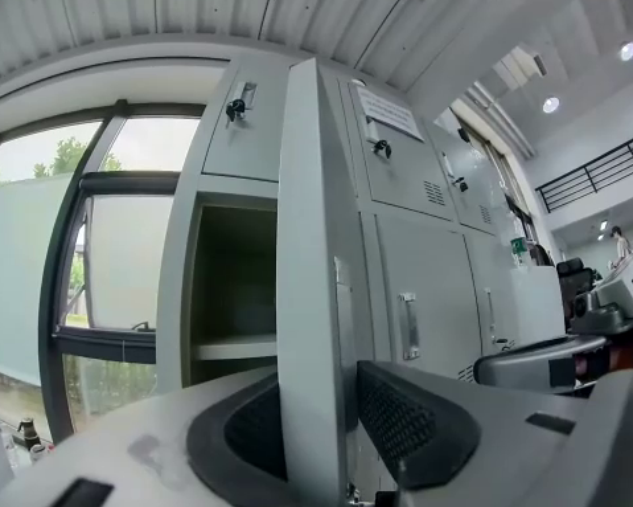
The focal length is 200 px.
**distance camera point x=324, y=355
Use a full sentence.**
The estimated depth of point x=324, y=355 from the camera is 2.8 inches.

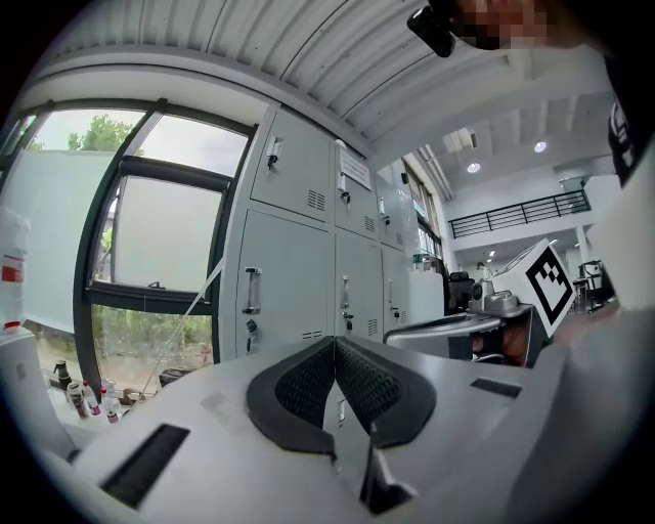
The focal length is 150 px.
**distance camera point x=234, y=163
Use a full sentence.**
The estimated depth of point x=234, y=163 from the camera is 38.8 inches.

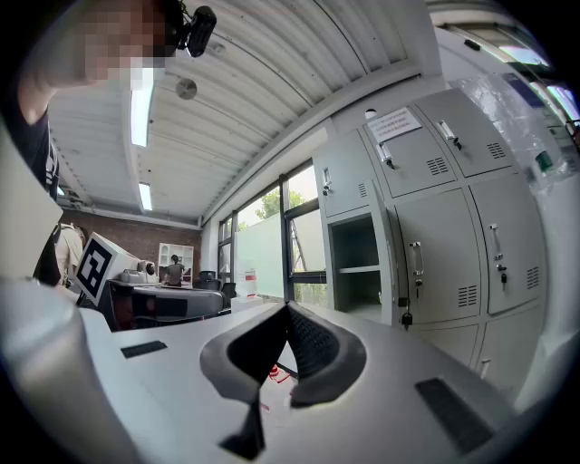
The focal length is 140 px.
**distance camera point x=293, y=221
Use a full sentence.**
The estimated depth of point x=293, y=221 from the camera is 73.1 inches.

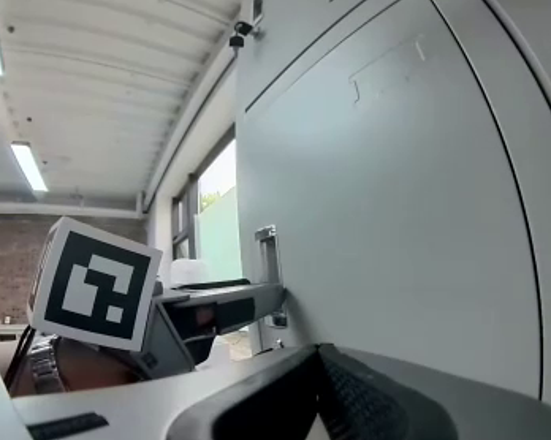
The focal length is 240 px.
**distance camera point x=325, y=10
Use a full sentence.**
The estimated depth of point x=325, y=10 from the camera is 8.2 inches.

